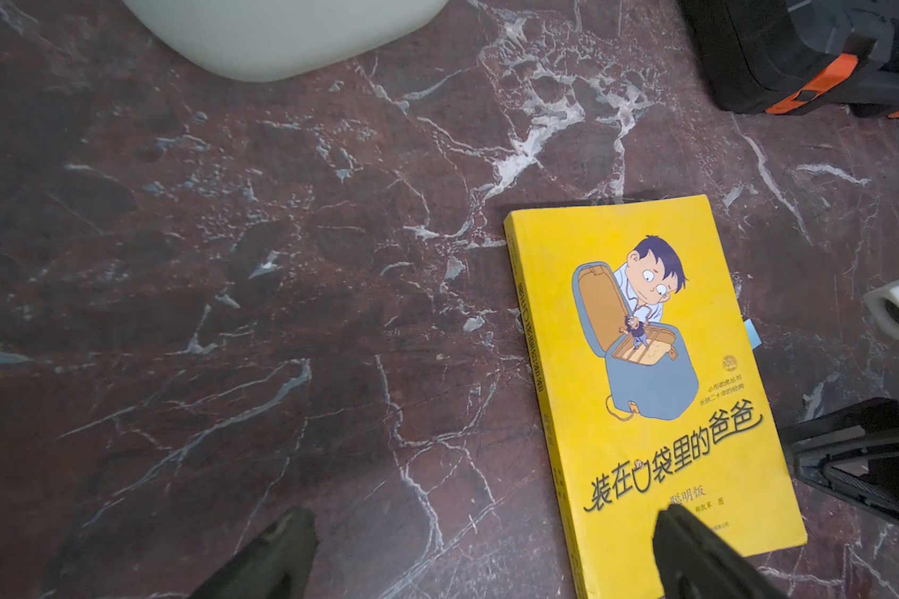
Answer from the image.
What's the straight-line gap from fingertip to the yellow cover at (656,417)? A rough figure will do. Spell it out.

six inches

